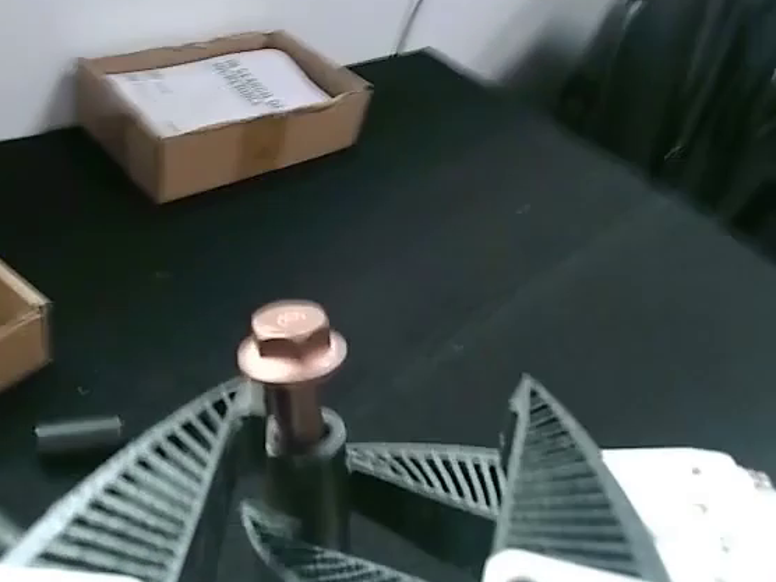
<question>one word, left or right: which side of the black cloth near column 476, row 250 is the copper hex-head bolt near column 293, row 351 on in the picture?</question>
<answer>left</answer>
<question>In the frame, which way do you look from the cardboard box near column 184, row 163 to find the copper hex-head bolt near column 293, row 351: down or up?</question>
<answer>down</answer>
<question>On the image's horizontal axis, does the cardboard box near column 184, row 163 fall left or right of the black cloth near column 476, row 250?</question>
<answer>left</answer>
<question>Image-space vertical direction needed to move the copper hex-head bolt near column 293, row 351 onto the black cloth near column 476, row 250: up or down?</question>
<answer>up</answer>
